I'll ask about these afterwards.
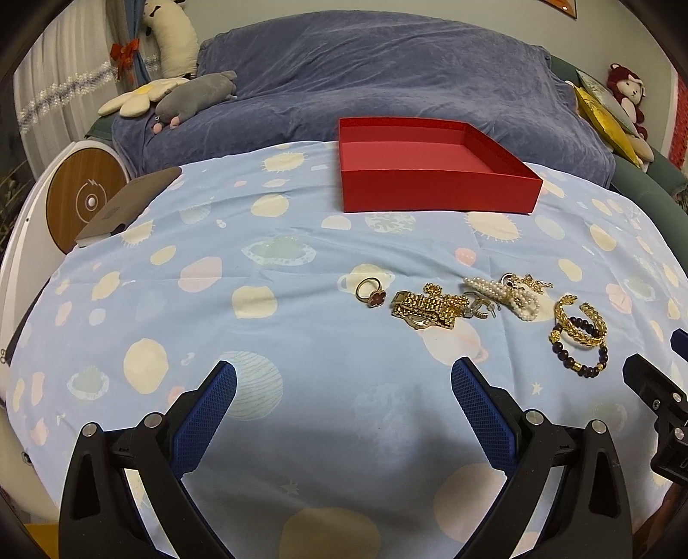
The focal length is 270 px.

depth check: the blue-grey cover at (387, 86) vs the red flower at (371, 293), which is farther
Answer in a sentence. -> Seen from the camera, of the blue-grey cover at (387, 86) and the red flower at (371, 293) the further one is the blue-grey cover.
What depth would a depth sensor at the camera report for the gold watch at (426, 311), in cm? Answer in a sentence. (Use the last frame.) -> The depth at the gold watch at (426, 311) is 17.6 cm.
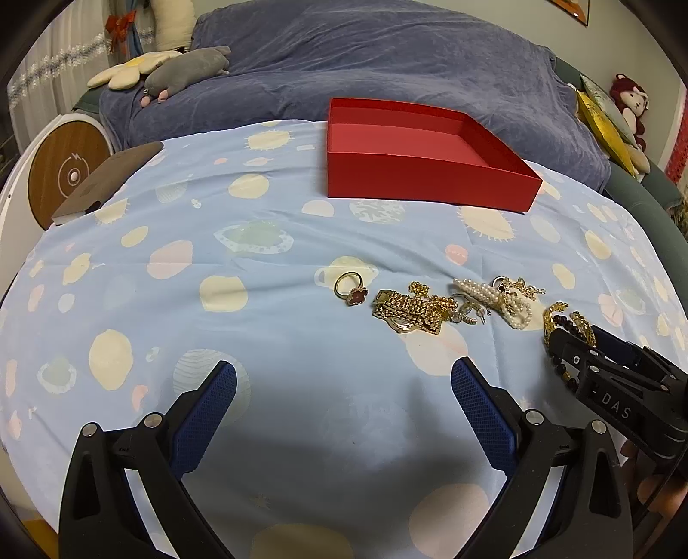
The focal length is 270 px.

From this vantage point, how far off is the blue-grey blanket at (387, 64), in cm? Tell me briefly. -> The depth of the blue-grey blanket at (387, 64) is 80.8 cm.
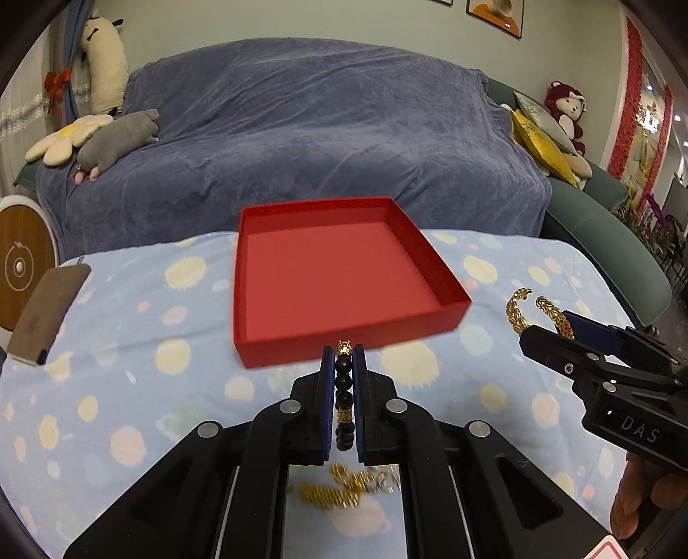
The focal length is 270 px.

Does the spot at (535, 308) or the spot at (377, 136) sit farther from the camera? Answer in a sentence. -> For the spot at (535, 308) versus the spot at (377, 136), the deeper object is the spot at (377, 136).
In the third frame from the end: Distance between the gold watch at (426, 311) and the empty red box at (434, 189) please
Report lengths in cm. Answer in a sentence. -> Between the gold watch at (426, 311) and the empty red box at (434, 189), the distance is 14.5 cm.
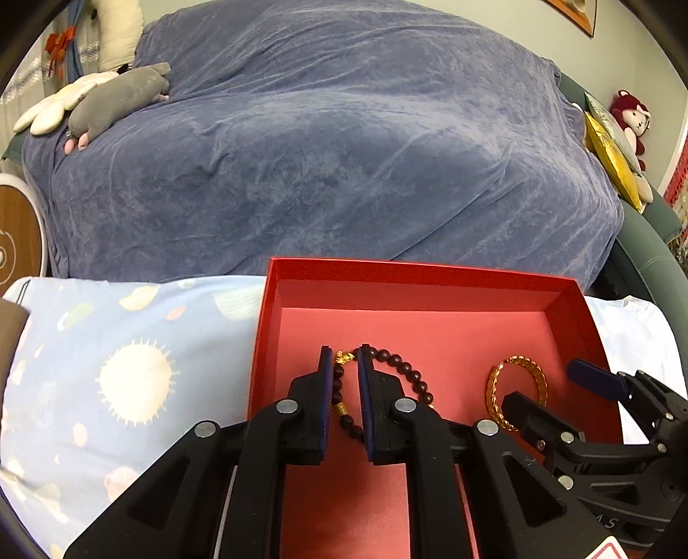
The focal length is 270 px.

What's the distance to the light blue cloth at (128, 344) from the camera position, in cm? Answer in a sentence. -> In this image, the depth of the light blue cloth at (128, 344) is roughly 14.6 cm.
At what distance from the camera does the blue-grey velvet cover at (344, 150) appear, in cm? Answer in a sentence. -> The blue-grey velvet cover at (344, 150) has a depth from the camera of 50.1 cm.
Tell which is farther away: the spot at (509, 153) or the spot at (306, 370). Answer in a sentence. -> Of the pair the spot at (509, 153) and the spot at (306, 370), the one farther out is the spot at (509, 153).
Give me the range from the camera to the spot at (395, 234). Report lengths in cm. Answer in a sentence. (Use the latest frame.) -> In camera coordinates, the spot at (395, 234) has a depth of 60.5 cm.
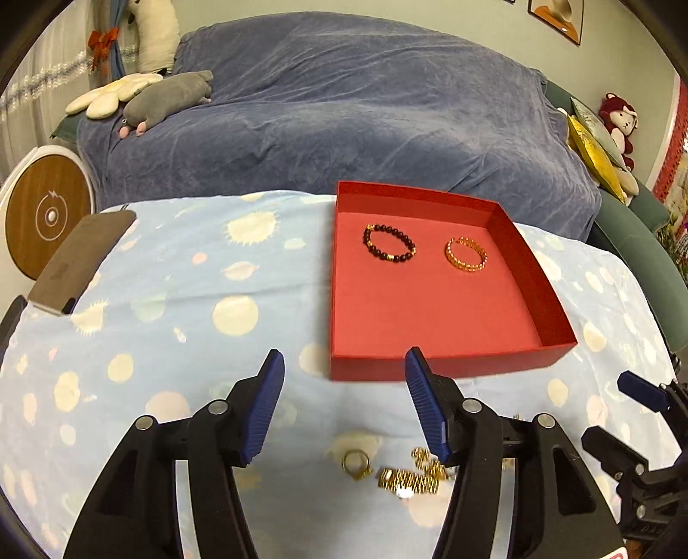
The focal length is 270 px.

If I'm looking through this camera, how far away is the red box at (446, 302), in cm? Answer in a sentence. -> The camera is separated from the red box at (446, 302) by 27.0 cm.
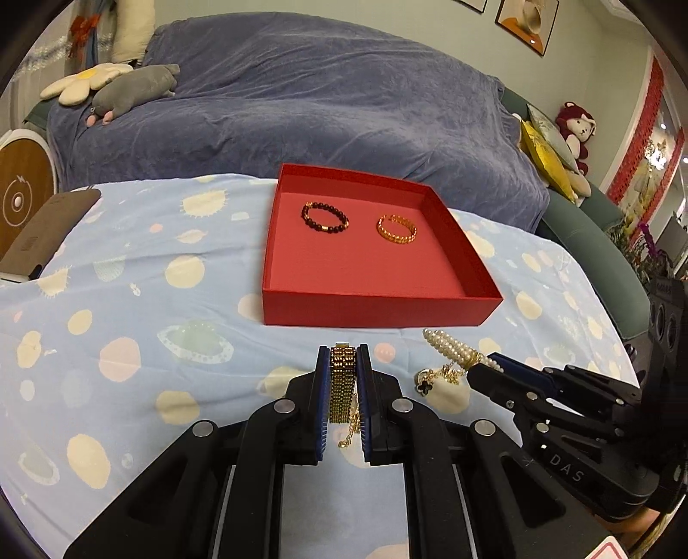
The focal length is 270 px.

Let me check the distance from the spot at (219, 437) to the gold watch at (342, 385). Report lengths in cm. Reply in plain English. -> Straight-line distance, the spot at (219, 437) to the gold watch at (342, 385): 6.8 cm.
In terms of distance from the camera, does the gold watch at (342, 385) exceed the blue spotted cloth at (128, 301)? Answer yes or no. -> No.
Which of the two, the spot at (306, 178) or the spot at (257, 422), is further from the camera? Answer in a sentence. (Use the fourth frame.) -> Between the spot at (306, 178) and the spot at (257, 422), the object deeper in the scene is the spot at (306, 178).
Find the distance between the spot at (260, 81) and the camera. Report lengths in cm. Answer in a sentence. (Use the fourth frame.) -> Along the camera's viewing axis, the spot at (260, 81) is 63.4 cm out.
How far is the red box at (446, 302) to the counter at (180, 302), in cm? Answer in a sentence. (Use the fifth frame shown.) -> The Euclidean distance from the red box at (446, 302) to the counter at (180, 302) measures 27.8 cm.
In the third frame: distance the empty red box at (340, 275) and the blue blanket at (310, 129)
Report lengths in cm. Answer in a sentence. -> The direct distance between the empty red box at (340, 275) and the blue blanket at (310, 129) works out to 81.4 cm.
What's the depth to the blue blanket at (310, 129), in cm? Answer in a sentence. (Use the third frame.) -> The z-distance from the camera to the blue blanket at (310, 129) is 88.6 cm.
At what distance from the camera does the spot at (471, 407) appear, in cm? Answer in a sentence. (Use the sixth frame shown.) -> From where the picture was taken, the spot at (471, 407) is about 21.3 cm away.
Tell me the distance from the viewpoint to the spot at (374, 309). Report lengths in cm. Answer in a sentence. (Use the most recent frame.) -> Seen from the camera, the spot at (374, 309) lies at a depth of 22.6 cm.
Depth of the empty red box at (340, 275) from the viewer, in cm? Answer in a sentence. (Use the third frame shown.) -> The empty red box at (340, 275) appears at a camera distance of 34.5 cm.
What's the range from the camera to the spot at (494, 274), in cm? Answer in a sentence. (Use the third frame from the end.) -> The z-distance from the camera to the spot at (494, 274) is 17.2 cm.
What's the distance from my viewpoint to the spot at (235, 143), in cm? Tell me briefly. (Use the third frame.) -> The spot at (235, 143) is at a depth of 77.5 cm.
